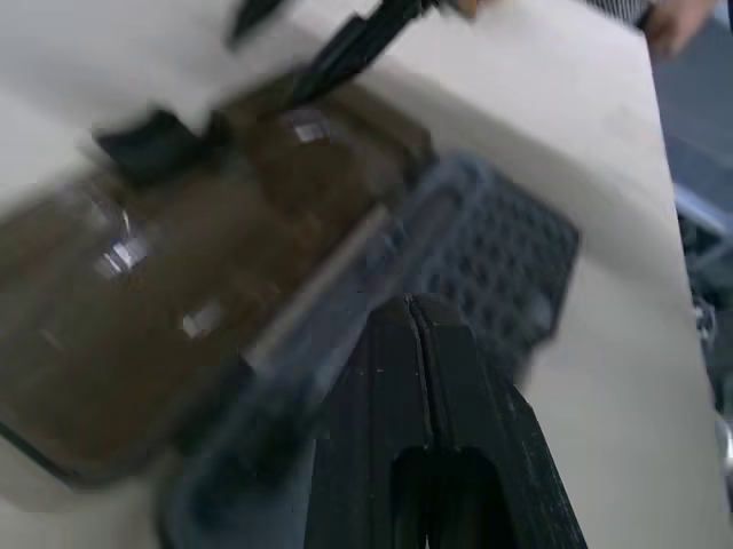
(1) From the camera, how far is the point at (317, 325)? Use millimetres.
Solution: 138 millimetres.
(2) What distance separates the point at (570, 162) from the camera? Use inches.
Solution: 11.1 inches.
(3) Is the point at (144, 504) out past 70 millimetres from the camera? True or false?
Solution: True.
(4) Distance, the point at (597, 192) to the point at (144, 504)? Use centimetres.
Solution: 27.7 centimetres.
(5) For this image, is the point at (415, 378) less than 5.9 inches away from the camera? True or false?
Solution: True.
